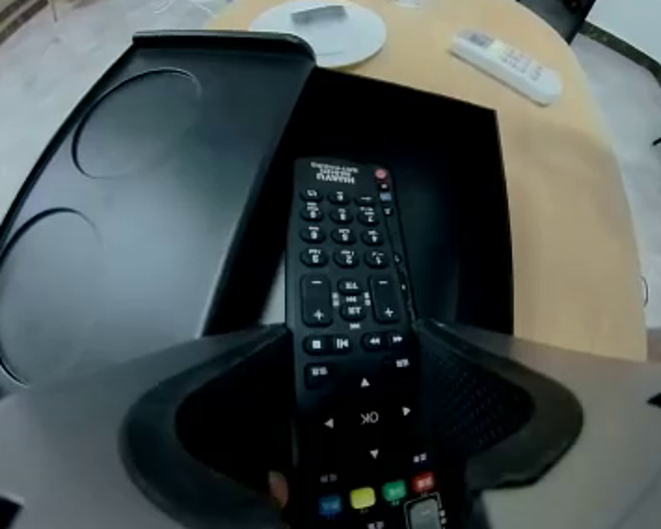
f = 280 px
Are the camera and the black container at pixel (455, 202) separated by more than 440 mm? Reply YES or NO.
NO

How far away does point (157, 174) sit from the point where this was shot? Answer in a sentence.
It's about 117 mm away.

At what distance from the camera does the black remote control at pixel (349, 287) appear? Answer in a sentence.
The camera is 110 mm from the black remote control at pixel (349, 287).

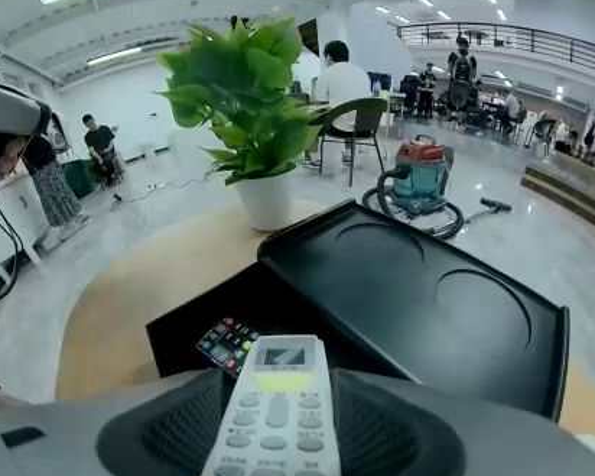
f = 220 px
Are the camera and the open black container at pixel (188, 313) separated by more than 100 mm? Reply YES or NO.
YES

How far away does point (360, 245) sit from the point where this was shot? Answer in a sentence.
It's about 205 mm away.

At what distance from the camera does point (288, 145) appear? Answer in a sentence.
The camera is 294 mm from point (288, 145).

